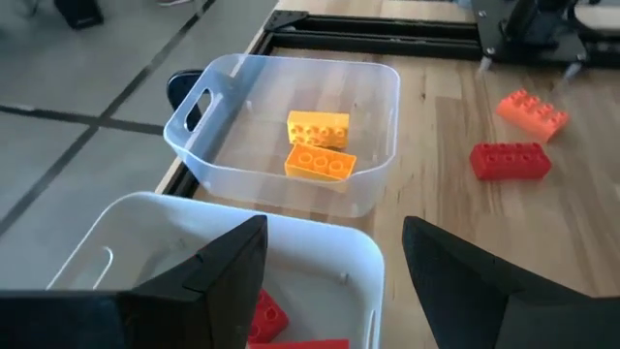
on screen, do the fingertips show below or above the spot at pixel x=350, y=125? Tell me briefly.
The fingertips appear below the spot at pixel x=350, y=125 in the photo.
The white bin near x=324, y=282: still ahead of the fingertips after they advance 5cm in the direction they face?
Yes
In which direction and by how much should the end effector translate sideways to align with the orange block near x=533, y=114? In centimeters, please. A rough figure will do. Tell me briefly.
Around 23cm right.
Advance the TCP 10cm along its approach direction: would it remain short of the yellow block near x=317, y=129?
Yes
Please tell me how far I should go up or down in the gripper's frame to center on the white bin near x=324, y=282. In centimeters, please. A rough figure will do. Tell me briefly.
Go 11cm down.
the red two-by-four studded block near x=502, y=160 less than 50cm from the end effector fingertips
Yes
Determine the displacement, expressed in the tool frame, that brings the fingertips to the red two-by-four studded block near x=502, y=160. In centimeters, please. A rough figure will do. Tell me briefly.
The gripper should go 17cm right, 3cm down and 19cm forward.
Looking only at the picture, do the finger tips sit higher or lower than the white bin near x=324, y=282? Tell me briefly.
In the picture, the finger tips appear higher than the white bin near x=324, y=282.
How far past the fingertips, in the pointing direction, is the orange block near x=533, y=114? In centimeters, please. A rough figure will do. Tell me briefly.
About 24cm.
